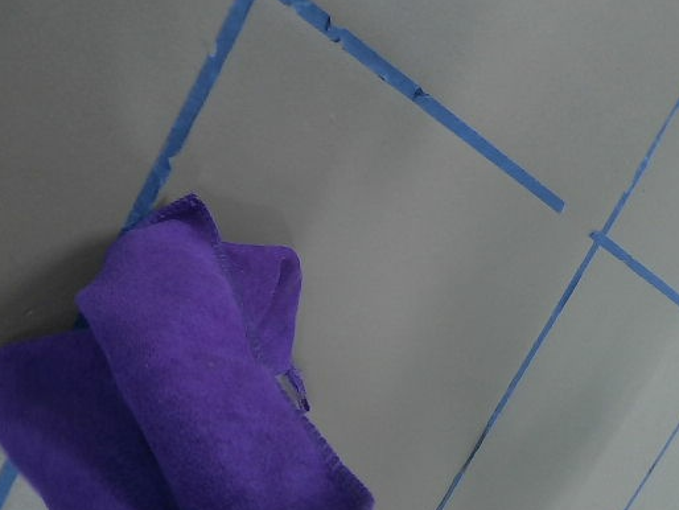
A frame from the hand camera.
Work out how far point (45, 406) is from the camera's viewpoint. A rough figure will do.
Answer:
26 cm
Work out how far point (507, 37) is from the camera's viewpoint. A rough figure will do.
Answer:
42 cm
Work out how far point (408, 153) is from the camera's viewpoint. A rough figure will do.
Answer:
41 cm
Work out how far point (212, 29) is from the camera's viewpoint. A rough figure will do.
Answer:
31 cm
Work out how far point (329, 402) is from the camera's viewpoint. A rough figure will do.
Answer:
45 cm
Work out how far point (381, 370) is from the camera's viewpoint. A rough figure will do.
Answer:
47 cm
